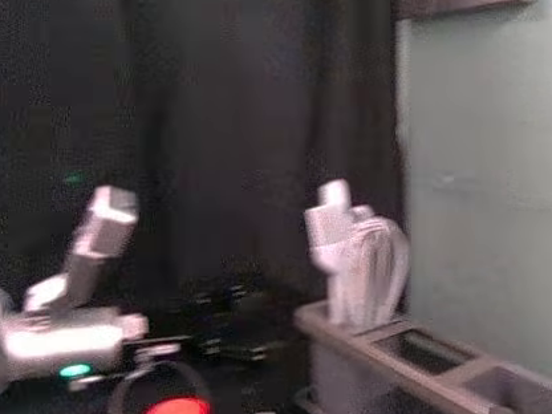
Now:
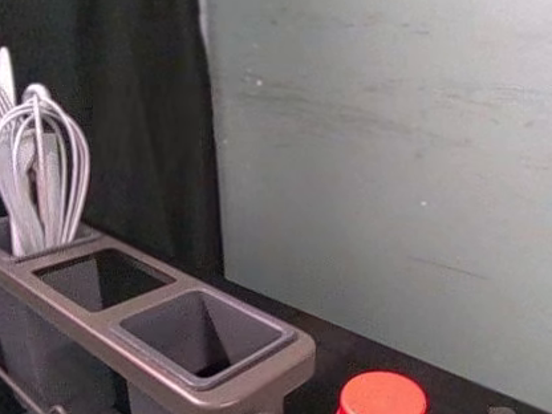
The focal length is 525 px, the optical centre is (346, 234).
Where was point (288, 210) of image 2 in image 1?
[473, 292]
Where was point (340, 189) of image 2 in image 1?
[527, 274]
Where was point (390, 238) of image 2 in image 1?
out of view
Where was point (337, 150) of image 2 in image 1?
[525, 239]
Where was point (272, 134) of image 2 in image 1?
[461, 223]
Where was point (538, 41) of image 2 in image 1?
out of view
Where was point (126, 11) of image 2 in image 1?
[343, 124]
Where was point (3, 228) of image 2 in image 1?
[329, 309]
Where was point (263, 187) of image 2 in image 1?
[449, 270]
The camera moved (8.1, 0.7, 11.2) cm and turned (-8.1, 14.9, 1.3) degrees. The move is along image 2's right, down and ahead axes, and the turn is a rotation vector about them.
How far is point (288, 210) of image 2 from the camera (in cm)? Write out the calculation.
Same point in image 1: (473, 292)
Lens distortion: small
With the camera's turn undone = (473, 292) rotated by (8.1, -14.9, -1.3) degrees = (334, 215)
Shift in x = 334 − 288 = 46 px
Pixels from centre = 334 − 346 = -12 px
Depth = (focal length × move right − pixels from centre × move ahead) ÷ shift = (525 × 8.1 − (-12) × 11.2) ÷ 46 = (4252.5 − (-134.4)) ÷ 46 = 4386.9 ÷ 46 = 95.4 cm
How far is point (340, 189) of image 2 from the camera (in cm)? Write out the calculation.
Same point in image 1: (527, 274)
Lens distortion: small
With the camera's turn undone = (527, 274) rotated by (8.1, -14.9, -1.3) degrees = (384, 197)
Shift in x = 384 − 340 = 44 px
Pixels from centre = 384 − 346 = 38 px
Depth = (focal length × move right − pixels from centre × move ahead) ÷ shift = (525 × 8.1 − 38 × 11.2) ÷ 44 = (4252.5 − 425.6) ÷ 44 = 3826.9 ÷ 44 = 87.0 cm
